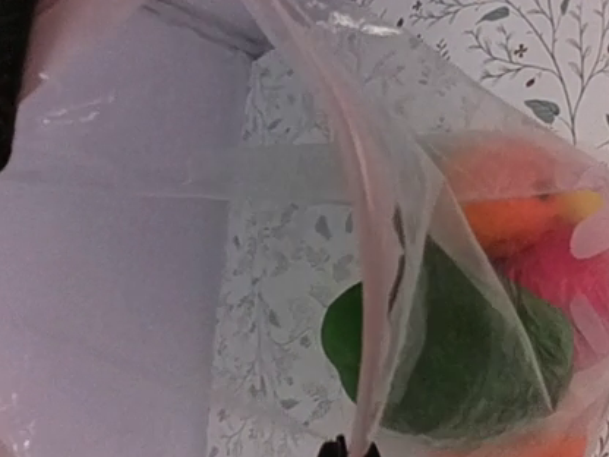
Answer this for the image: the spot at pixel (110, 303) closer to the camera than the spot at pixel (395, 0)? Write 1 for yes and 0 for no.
0
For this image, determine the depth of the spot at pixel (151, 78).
65.0 centimetres.
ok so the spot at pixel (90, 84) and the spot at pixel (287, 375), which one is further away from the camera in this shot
The spot at pixel (90, 84).
